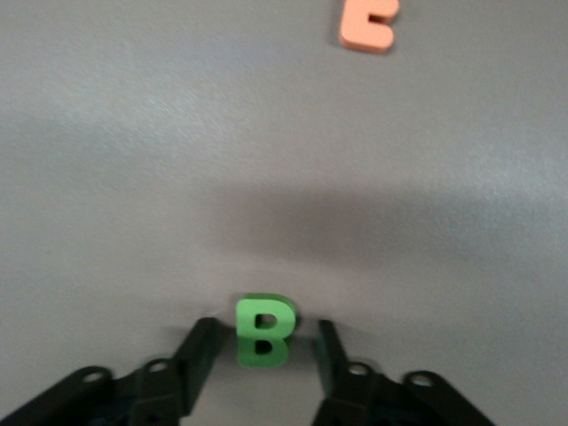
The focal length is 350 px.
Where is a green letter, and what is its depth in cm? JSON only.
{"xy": [263, 346], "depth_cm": 15.2}
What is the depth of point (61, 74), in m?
0.14
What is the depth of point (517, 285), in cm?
14.8
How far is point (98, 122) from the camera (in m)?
0.14
